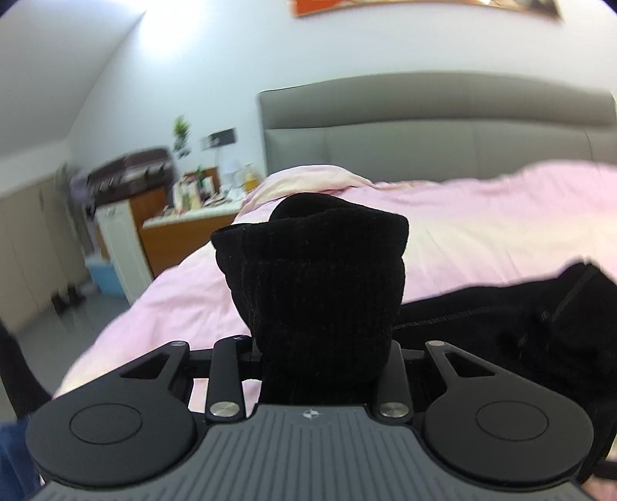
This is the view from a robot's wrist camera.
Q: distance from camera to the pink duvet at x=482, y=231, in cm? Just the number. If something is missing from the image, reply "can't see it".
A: 56.1
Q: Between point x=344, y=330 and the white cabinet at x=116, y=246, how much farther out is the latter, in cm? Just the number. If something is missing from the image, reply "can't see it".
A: 140.6
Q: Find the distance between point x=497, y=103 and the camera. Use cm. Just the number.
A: 86.8
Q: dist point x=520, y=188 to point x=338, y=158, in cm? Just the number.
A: 71.4
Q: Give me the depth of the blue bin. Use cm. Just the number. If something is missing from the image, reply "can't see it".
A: 180.0
